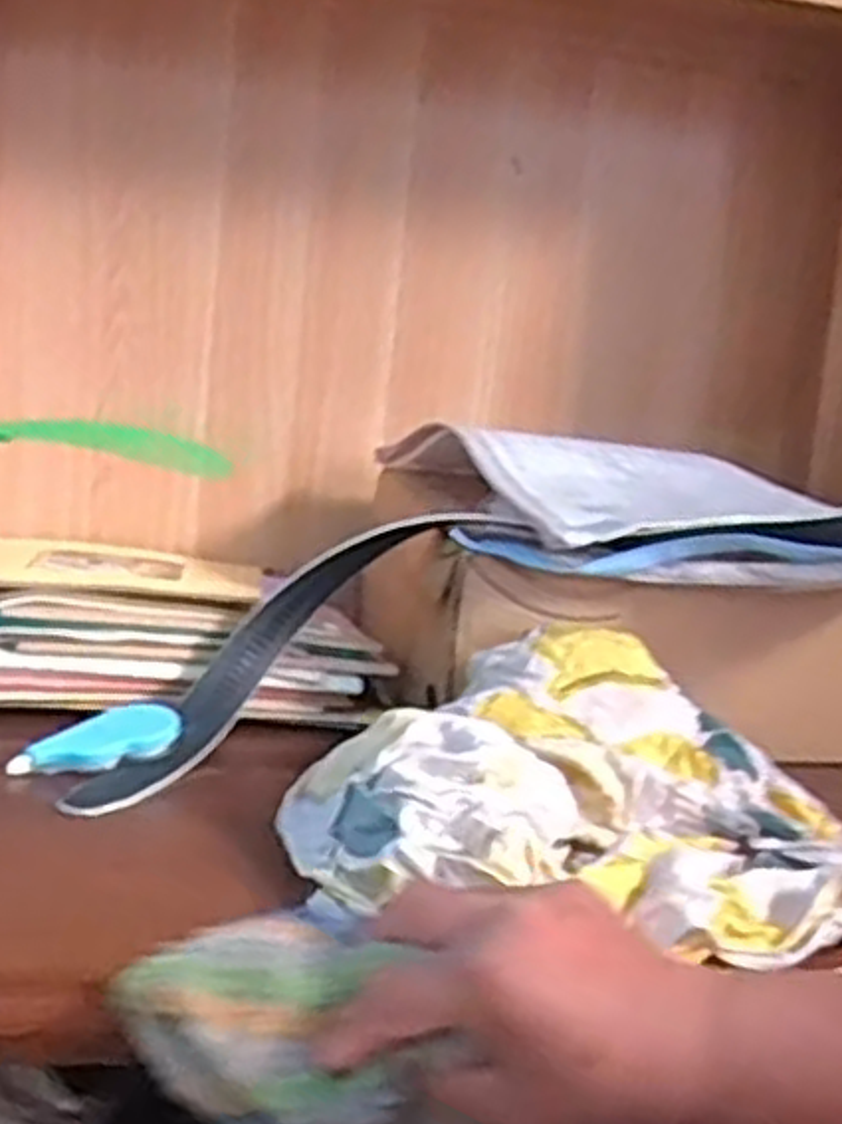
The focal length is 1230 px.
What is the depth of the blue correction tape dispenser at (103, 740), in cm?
70.7
